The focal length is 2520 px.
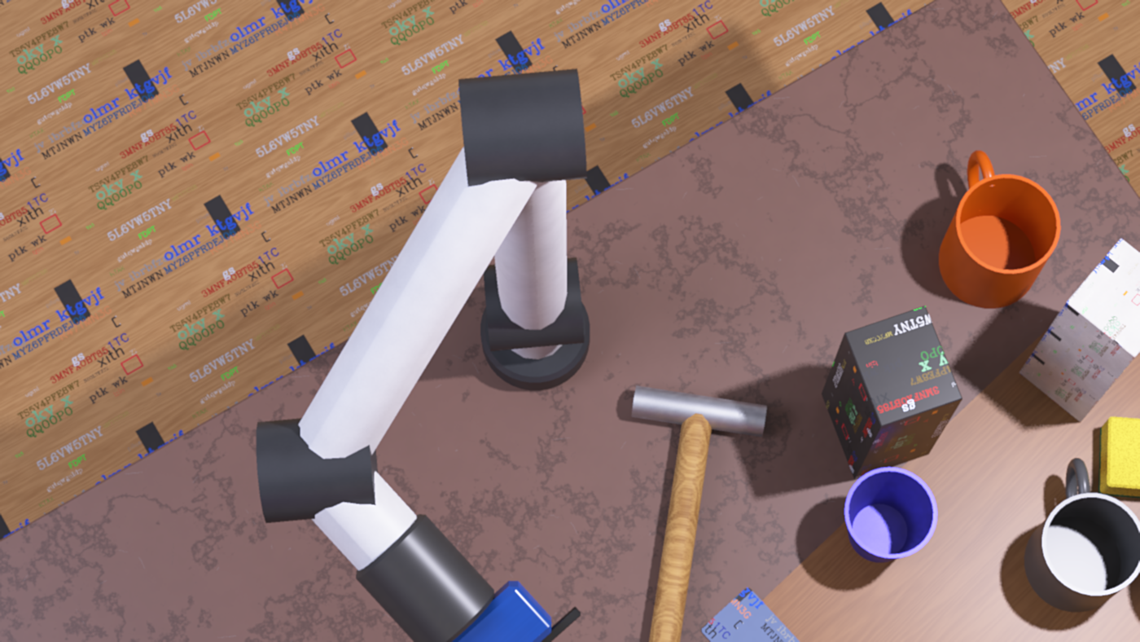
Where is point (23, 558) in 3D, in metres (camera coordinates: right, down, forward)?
(-0.453, 0.196, 2.086)

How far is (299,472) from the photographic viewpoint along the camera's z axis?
167.8cm

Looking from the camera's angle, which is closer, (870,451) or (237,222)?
(870,451)

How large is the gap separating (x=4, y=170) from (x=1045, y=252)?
1.357m

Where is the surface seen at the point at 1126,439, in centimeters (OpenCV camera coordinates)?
(45.7, 9.7, 207.0)

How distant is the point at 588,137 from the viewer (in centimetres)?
295.0

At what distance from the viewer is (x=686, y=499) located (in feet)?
6.797

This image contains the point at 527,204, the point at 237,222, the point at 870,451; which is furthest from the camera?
the point at 237,222

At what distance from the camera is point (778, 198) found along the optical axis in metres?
2.168

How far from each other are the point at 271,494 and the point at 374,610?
0.414m

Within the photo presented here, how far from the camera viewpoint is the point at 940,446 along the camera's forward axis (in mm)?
2109

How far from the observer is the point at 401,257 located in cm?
163.9

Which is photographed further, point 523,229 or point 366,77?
point 366,77

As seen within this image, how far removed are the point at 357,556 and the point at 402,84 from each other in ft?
4.411

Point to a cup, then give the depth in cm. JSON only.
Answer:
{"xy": [889, 514], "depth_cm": 208.9}

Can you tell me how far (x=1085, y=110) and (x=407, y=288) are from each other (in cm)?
152.3

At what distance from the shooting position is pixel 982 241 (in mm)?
2153

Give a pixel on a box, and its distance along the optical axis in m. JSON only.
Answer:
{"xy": [890, 392], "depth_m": 1.920}

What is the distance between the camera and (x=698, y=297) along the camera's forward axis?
7.036 feet
